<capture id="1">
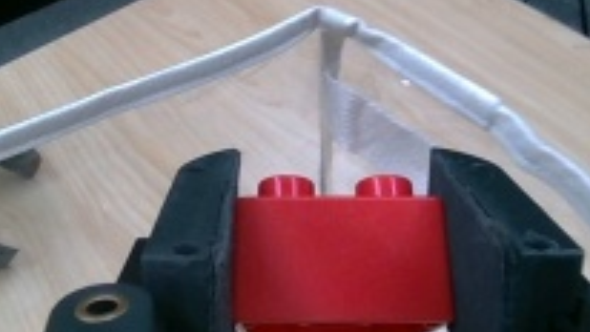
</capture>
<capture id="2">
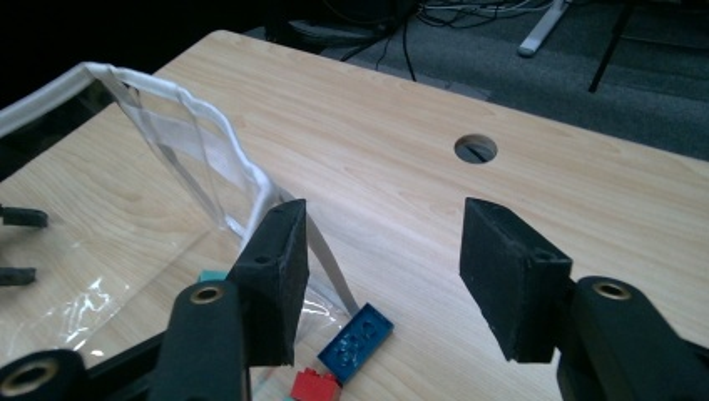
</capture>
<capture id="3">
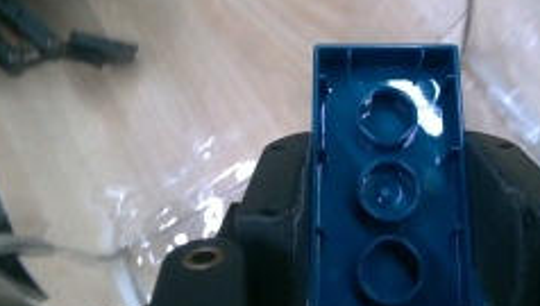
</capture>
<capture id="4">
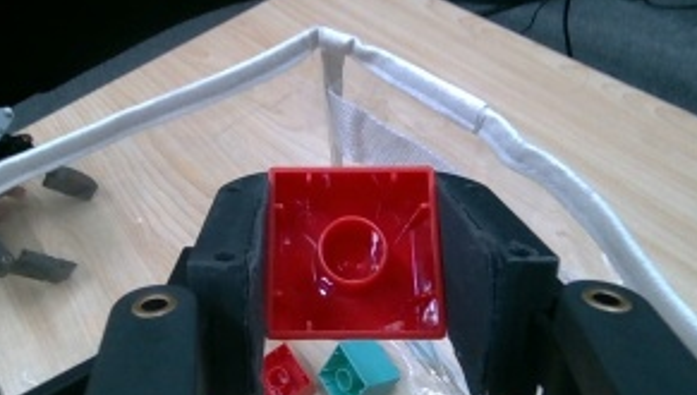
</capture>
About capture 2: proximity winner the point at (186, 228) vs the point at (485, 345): point at (485, 345)
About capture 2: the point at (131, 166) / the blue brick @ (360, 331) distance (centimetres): 39.1
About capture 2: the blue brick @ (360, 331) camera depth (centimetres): 31.4
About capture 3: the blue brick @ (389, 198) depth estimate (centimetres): 9.4
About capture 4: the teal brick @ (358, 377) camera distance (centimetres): 30.9
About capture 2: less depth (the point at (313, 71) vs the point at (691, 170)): point at (691, 170)
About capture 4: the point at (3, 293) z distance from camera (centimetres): 37.7
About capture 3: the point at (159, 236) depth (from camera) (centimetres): 30.2
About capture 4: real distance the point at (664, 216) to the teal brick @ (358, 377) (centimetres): 25.8
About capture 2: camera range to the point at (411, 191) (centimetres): 40.7
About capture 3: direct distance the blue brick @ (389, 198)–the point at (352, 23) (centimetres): 22.7
